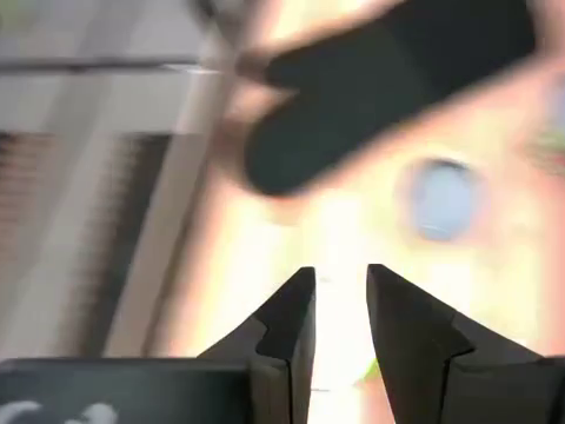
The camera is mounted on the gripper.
Can you tell me which is farther away, pixel (436,218) or pixel (95,106)?
=> pixel (95,106)
If you measured straight from pixel (277,317) to pixel (318,123) with a ruler, what would you get?
=> 332 mm
depth from camera for pixel (542,104)
=> 334 mm
